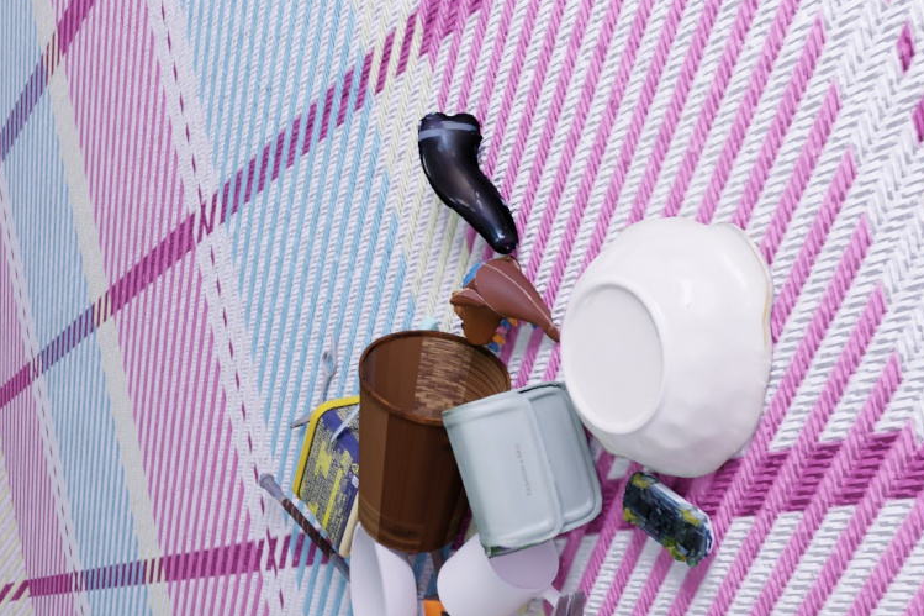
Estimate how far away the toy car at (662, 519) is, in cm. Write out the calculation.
Edges: (625, 485), (711, 551)
Real span across the line of sight ≈ 8.0 cm
Span in pixels = √((711 − 625)² + (551 − 485)²) = 108 px
Focal length ≈ 1130 px
Depth = focal length × real span ÷ span in pixels = 1130 × 8.0 ÷ 108 = 83.7 cm
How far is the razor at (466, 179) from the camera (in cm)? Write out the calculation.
Edges: (445, 113), (495, 252)
Real span across the line of sight ≈ 12.4 cm
Span in pixels = √((495 − 445)² + (252 − 113)²) = 148 px
Depth = focal length × real span ÷ span in pixels = 1130 × 12.4 ÷ 148 = 94.7 cm
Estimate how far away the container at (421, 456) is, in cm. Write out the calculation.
Edges: (434, 330), (434, 551)
Real span across the line of sight ≈ 19.8 cm
Span in pixels = 551 − 330 = 221 px
Depth = focal length × real span ÷ span in pixels = 1130 × 19.8 ÷ 221 = 101.2 cm
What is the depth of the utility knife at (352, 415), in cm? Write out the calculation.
Edges: (432, 316), (335, 438)
Real span across the line of sight ≈ 15.1 cm
Span in pixels = √((432 − 335)² + (438 − 316)²) = 156 px
Depth = focal length × real span ÷ span in pixels = 1130 × 15.1 ÷ 156 = 109.4 cm
